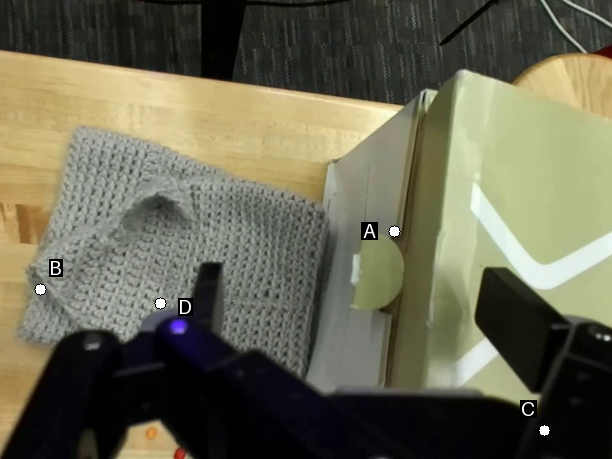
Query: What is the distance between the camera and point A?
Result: around 20.1 centimeters
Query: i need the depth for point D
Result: around 30.4 centimeters
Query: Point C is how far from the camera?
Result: around 7.9 centimeters
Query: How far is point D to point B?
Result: around 7.9 centimeters
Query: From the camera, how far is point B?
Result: around 29.3 centimeters
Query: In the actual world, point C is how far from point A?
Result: around 12.6 centimeters
